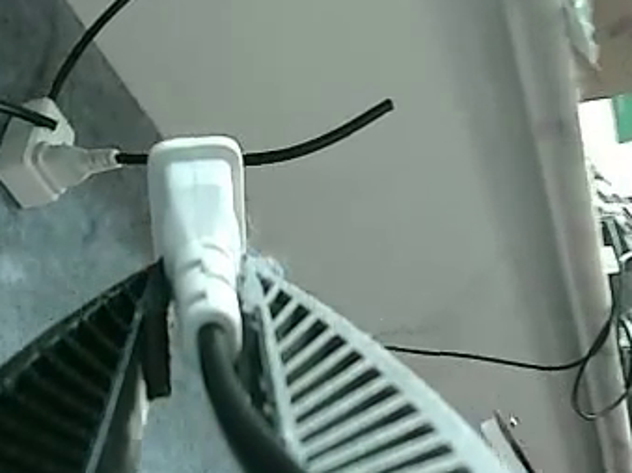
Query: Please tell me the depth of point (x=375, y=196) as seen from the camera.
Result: ~62.4 cm.
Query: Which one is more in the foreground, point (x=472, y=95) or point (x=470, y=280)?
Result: Point (x=472, y=95).
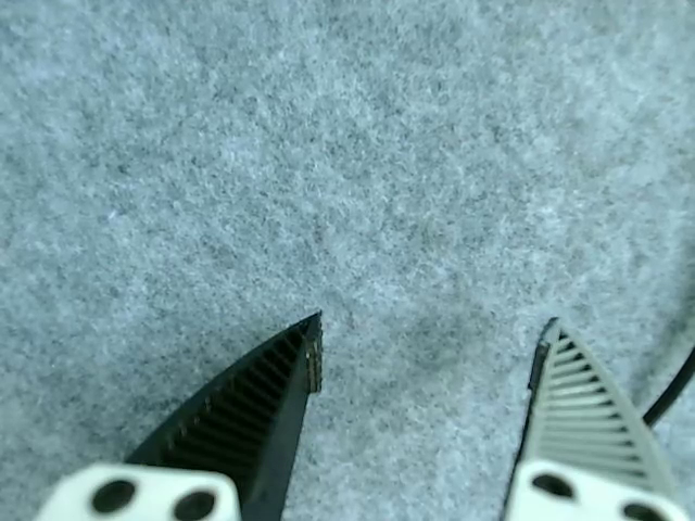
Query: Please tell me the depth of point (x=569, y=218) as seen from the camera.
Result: ~12.6 cm.
